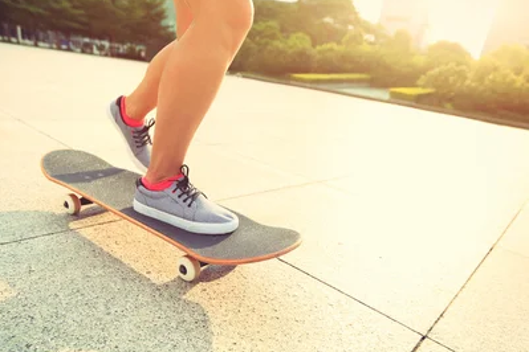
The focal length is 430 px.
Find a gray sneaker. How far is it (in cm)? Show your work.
Pixel: (184, 207)
Endpoints: (137, 192), (237, 224)
Apparent size = √((237 − 137)² + (224 − 192)²) = 105 px
True size ≈ 25.5 cm
Depth = focal length × true size / apparent size = 430 × 25.5 / 105 = 104.4 cm
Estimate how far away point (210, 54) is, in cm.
94.3
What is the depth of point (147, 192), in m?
1.07
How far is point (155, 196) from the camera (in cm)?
105.9
